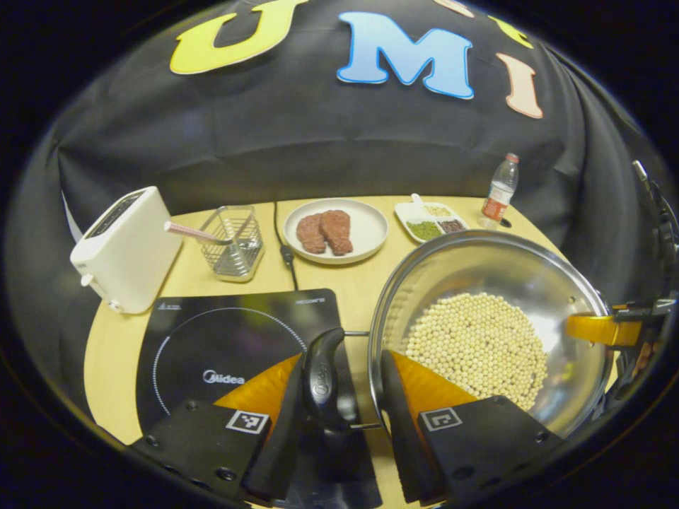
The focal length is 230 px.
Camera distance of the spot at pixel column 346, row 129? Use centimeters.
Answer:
Approx. 46 centimeters
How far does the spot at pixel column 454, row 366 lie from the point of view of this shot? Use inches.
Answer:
Approx. 7 inches
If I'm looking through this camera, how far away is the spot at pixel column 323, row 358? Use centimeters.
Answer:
Approx. 12 centimeters
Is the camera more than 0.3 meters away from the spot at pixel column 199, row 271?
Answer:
Yep
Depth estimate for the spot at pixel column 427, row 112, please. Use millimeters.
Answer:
Approx. 428 millimeters
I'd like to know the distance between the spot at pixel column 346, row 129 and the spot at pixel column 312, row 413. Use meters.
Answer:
Approx. 0.57 meters
